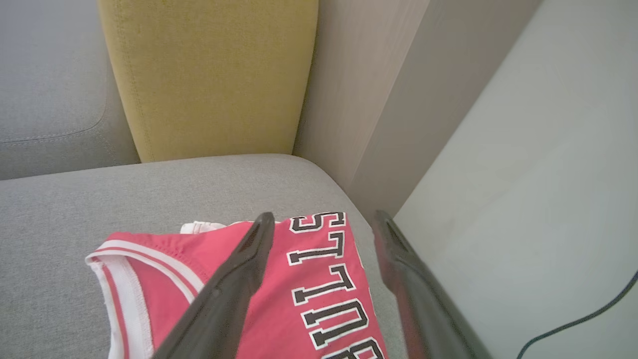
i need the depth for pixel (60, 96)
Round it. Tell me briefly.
Depth: 41 centimetres.
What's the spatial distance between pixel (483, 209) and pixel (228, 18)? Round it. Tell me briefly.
About 55 centimetres apart.
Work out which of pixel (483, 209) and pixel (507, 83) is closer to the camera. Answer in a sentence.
I'd say pixel (507, 83).
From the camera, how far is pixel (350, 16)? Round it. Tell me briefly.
Maybe 38 centimetres.
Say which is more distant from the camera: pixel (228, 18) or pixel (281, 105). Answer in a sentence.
Pixel (281, 105) is deeper.
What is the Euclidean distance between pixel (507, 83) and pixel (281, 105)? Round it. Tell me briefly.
Looks like 39 centimetres.
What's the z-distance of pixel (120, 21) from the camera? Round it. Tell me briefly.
Somewhere near 29 centimetres.
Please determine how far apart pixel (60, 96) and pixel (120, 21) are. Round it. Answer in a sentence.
It comes to 25 centimetres.
